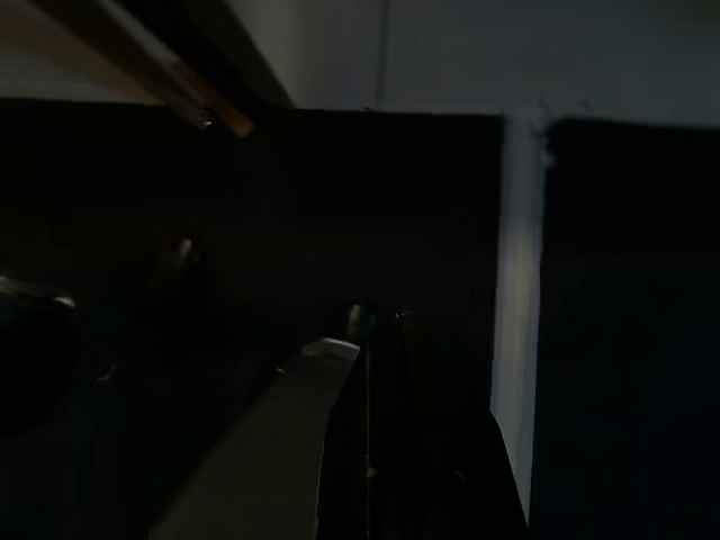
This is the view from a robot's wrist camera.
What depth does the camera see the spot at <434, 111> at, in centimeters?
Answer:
It's about 59.6 centimeters away.
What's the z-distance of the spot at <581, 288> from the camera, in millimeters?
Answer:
Somewhere near 593 millimeters.
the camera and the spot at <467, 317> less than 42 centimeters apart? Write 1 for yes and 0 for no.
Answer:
0
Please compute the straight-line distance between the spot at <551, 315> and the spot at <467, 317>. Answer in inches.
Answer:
4.5 inches
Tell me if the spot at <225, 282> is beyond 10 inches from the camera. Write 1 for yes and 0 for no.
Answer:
1
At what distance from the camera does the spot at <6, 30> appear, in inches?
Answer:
24.1 inches or so.
